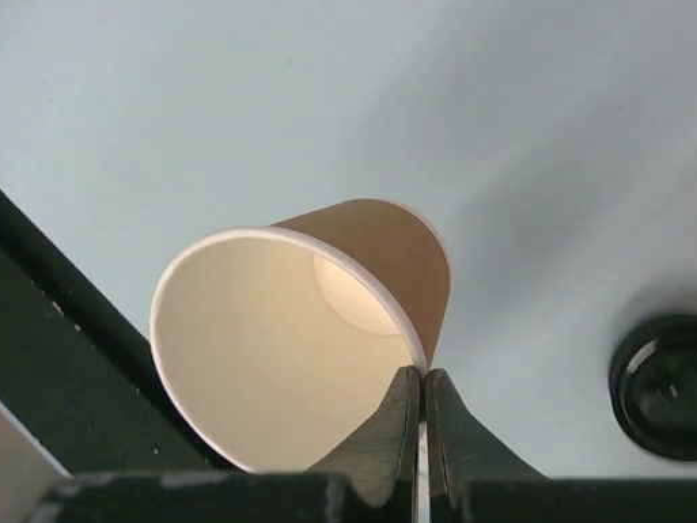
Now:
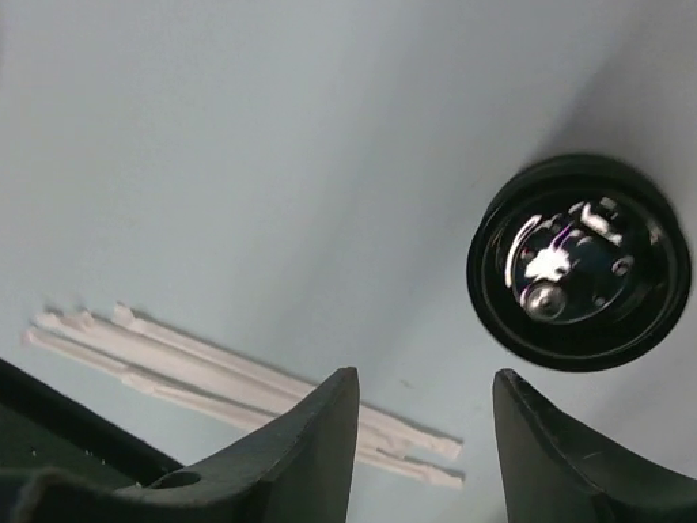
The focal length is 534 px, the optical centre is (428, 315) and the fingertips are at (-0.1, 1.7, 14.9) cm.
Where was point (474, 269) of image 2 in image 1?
[615, 385]
